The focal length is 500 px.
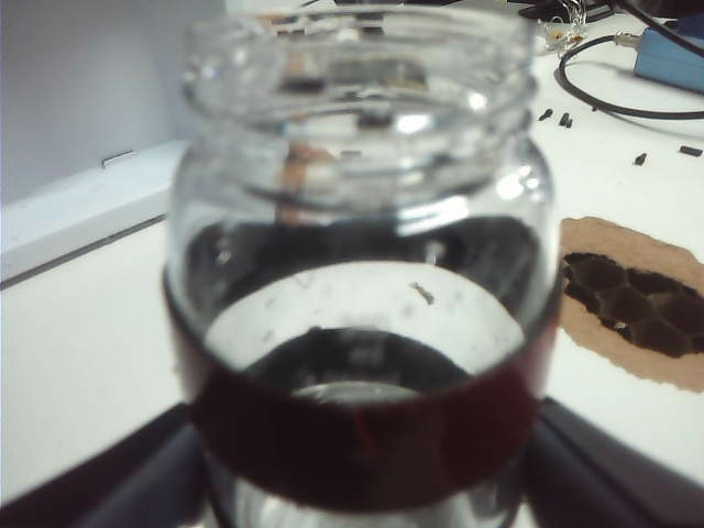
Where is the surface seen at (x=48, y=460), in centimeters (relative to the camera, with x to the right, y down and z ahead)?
(-11.2, 7.0, 17.9)

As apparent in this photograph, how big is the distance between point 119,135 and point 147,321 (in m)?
0.13

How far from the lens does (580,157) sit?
1.010ft

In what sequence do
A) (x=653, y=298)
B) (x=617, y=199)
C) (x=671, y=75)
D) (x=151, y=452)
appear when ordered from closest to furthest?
1. (x=151, y=452)
2. (x=653, y=298)
3. (x=617, y=199)
4. (x=671, y=75)

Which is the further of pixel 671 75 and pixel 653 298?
pixel 671 75

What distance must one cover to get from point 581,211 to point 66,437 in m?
0.26

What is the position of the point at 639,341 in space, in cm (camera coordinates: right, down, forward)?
(10.6, 2.9, 19.2)

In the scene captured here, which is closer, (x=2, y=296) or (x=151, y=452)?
(x=151, y=452)

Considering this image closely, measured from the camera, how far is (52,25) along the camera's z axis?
24.3cm

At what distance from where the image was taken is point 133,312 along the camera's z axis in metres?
0.23

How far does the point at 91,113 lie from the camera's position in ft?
0.91

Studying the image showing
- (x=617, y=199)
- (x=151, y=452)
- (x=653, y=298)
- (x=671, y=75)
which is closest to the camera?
(x=151, y=452)

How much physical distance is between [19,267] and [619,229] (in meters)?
0.30

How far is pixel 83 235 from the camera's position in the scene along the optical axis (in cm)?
26.2

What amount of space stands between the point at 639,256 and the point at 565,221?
40 millimetres

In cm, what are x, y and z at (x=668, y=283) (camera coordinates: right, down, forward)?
(13.2, 0.8, 21.7)

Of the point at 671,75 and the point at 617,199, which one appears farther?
the point at 671,75

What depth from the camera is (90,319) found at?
232 mm

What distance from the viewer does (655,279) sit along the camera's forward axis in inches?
8.59

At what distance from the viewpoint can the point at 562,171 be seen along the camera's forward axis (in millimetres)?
298

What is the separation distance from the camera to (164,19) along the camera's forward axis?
0.27 m

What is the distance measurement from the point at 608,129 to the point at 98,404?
0.33 m
